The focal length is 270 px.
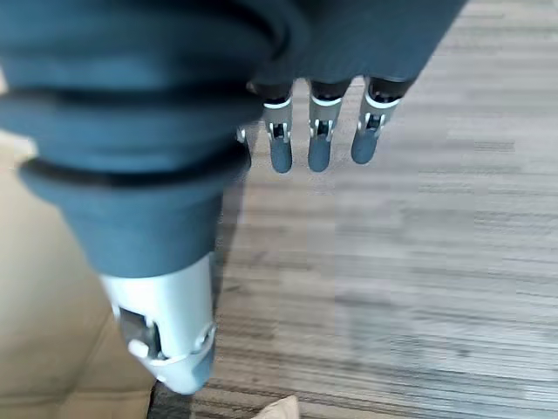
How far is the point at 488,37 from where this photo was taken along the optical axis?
0.735 meters

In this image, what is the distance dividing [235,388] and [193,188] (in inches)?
18.78

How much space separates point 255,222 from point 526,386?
495mm

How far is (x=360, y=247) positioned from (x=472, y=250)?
0.189 metres

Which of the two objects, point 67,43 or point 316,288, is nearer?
point 67,43

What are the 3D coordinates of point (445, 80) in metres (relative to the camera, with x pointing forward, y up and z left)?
(0.682, 0.352, -0.438)

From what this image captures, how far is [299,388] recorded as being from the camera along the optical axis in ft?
1.401

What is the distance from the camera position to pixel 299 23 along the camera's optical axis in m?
0.056

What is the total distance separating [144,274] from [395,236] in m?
0.539

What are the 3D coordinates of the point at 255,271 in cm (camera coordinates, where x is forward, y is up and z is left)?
(52.5, -9.0, 2.4)

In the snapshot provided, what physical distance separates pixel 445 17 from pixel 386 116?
80mm

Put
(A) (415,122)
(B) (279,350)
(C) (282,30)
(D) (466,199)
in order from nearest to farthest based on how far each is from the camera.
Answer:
(C) (282,30)
(B) (279,350)
(D) (466,199)
(A) (415,122)

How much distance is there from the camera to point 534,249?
1.559ft

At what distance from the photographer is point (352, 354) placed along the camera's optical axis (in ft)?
1.438

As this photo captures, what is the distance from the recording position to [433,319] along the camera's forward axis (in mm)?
446

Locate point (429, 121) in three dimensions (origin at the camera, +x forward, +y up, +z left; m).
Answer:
(0.632, 0.232, -0.367)

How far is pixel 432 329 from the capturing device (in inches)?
17.33

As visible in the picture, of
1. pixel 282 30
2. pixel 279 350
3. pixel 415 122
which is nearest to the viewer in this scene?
pixel 282 30

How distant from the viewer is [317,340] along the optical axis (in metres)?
0.454

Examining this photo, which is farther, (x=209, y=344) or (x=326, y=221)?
(x=326, y=221)

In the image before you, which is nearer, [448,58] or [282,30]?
[282,30]

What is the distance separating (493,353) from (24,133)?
568mm

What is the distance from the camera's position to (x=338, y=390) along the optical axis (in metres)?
0.420
